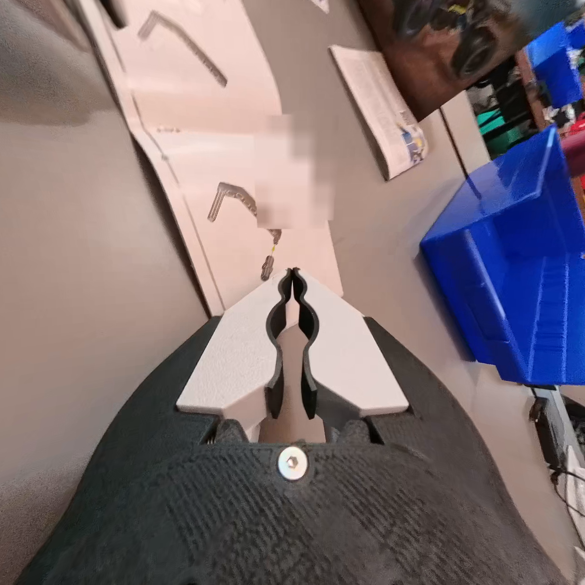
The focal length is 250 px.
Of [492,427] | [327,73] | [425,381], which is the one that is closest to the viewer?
[425,381]

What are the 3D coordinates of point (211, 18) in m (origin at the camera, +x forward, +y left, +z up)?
(0.162, 0.053, 0.181)

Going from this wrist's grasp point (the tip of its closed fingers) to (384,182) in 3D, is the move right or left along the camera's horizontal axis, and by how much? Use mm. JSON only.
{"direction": "right", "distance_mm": 97}

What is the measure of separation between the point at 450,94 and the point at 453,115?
18.3 cm

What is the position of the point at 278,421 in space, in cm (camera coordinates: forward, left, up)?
(15.0, 0.9, -7.9)

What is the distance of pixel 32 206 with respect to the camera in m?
0.101

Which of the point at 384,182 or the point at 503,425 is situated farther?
the point at 503,425

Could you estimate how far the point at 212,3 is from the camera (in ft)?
0.539

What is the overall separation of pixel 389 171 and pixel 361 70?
112 millimetres

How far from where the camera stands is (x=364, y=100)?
9.78 inches

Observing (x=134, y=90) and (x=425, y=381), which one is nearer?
(x=425, y=381)

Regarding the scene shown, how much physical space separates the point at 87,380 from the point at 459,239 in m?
0.295

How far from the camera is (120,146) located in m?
0.122

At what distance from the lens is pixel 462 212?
276 millimetres

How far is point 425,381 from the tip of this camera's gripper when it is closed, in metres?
0.099

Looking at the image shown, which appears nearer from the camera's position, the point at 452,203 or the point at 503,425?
the point at 452,203

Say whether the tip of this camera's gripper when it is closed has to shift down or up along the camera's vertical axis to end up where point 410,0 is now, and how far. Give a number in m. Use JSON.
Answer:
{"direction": "up", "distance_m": 0.285}

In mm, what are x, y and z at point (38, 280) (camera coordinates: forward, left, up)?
(98, 102, 5)

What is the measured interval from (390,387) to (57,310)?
0.129 meters

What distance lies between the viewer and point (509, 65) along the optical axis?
3.606 ft

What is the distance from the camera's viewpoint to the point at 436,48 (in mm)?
262

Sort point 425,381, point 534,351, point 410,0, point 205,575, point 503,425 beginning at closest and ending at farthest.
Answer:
point 205,575, point 425,381, point 410,0, point 534,351, point 503,425

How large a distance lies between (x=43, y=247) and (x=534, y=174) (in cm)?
36.1

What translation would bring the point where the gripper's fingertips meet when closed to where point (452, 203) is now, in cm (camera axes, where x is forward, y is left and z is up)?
(17.8, -21.6, 10.5)

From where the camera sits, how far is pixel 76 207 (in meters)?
0.109

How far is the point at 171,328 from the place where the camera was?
12.3 cm

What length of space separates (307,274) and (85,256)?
0.328ft
